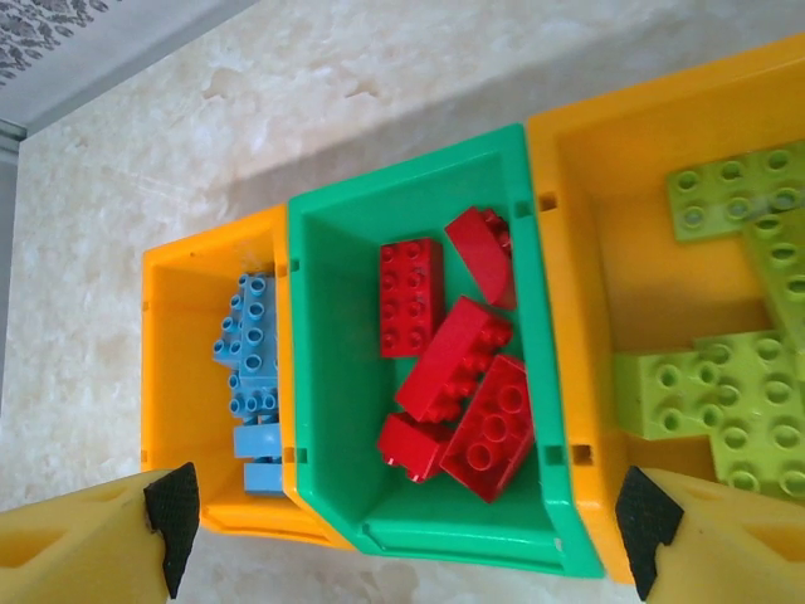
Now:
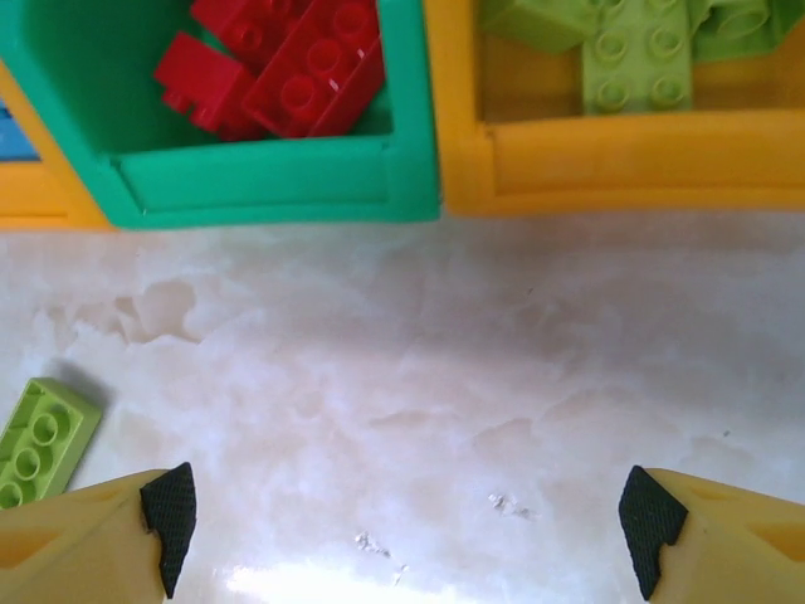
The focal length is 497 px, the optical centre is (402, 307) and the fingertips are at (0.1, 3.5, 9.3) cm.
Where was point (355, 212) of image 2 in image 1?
[539, 569]
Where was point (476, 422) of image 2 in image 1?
out of view
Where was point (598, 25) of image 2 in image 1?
[719, 422]
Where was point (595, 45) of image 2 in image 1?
[720, 435]
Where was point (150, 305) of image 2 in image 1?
[386, 581]
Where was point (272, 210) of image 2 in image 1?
[475, 560]
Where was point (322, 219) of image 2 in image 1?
[514, 568]
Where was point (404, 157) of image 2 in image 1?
[568, 543]
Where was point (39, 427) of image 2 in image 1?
out of view
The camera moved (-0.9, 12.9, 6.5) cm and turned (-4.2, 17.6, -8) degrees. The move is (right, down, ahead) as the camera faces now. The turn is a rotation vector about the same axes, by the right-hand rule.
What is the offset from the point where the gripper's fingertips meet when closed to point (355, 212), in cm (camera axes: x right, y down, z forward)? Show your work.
In image 1: (539, 569)
Lens distortion: small
Without the rotation = (539, 569) rotated by (4.2, -17.6, 8) degrees = (349, 523)
Shift in y = 523 - 212 = 311 px
Pixels from centre = 523 - 307 = 216 px
Depth = (focal length * move down - pixels from centre * move ahead) / shift = (497 * 12.9 - 216 * 6.5) / 311 = (6411.3 - 1404) / 311 = 5007.3 / 311 = 16.1 cm
Right of the camera = (x - centre x) * depth / focal length = (355 - 402) * 16.1 / 497 = -1.5 cm
Down from the camera = (y - centre y) * depth / focal length = (212 - 307) * 16.1 / 497 = -3.1 cm
From the fingertips = (right, down, depth) - fingertips = (-1.5, -3.1, 16.1) - (0.1, 3.5, 9.3) = (-1.6, -6.6, 6.8) cm
Between the fingers? no
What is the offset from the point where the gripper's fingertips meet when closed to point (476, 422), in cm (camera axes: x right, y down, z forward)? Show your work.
In image 1: out of view, so can't triangulate
Estimated depth: about 17.7 cm
Right of the camera = (x - centre x) * depth / focal length = (476 - 402) * 17.7 / 497 = 2.6 cm
Down from the camera = (y - centre y) * depth / focal length = (422 - 307) * 17.7 / 497 = 4.1 cm
From the fingertips = (right, down, depth) - fingertips = (2.6, 4.1, 17.7) - (0.1, 3.5, 9.3) = (2.5, 0.6, 8.4) cm
Between the fingers? no
